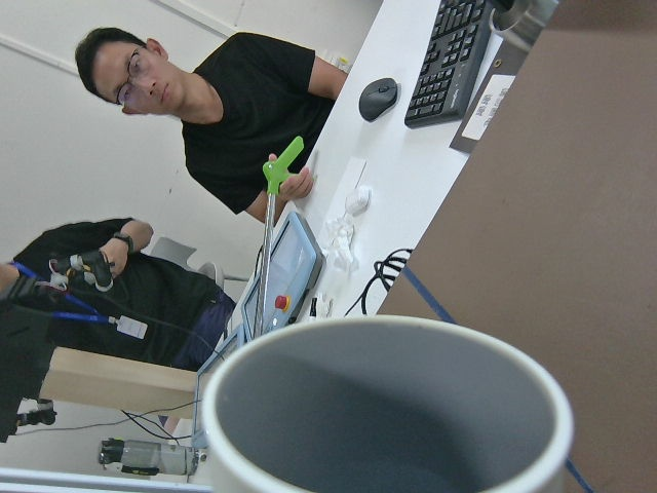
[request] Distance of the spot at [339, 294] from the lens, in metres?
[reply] Roughly 0.857 metres from the viewpoint.
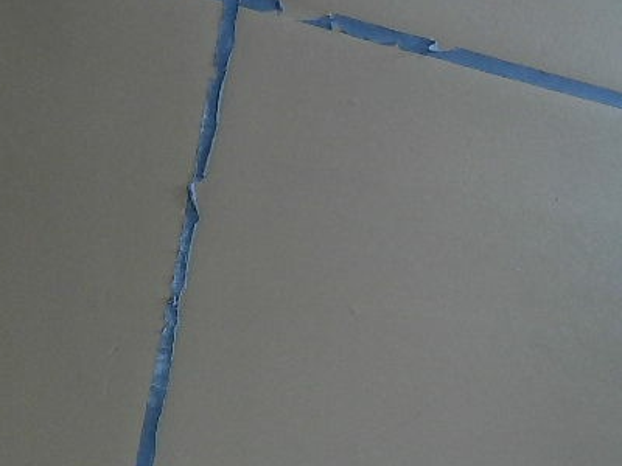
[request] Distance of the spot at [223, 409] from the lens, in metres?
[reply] Roughly 0.424 metres from the viewpoint.
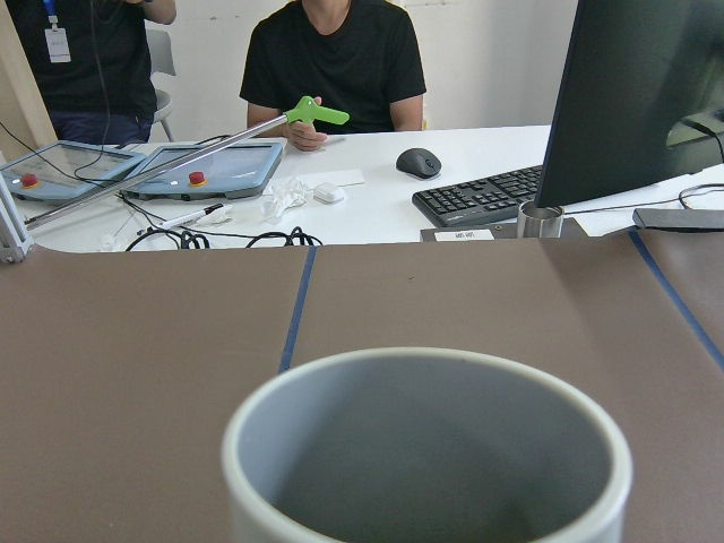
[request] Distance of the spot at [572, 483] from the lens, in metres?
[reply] Roughly 0.123 metres from the viewpoint.
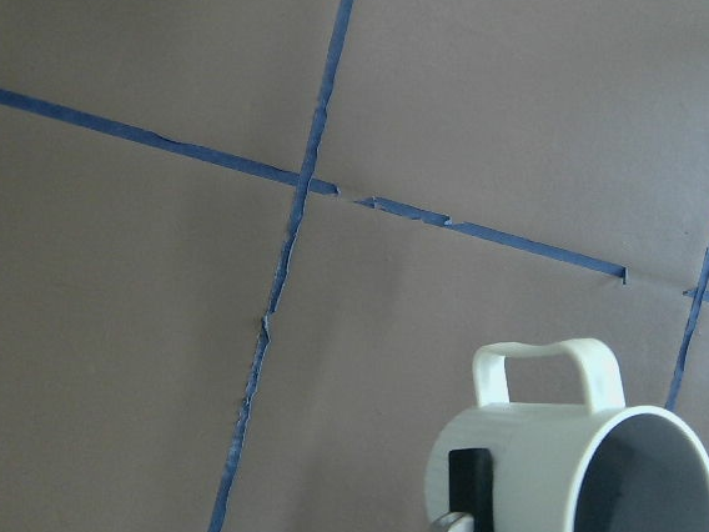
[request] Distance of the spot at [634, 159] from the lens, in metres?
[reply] Roughly 0.504 metres from the viewpoint.
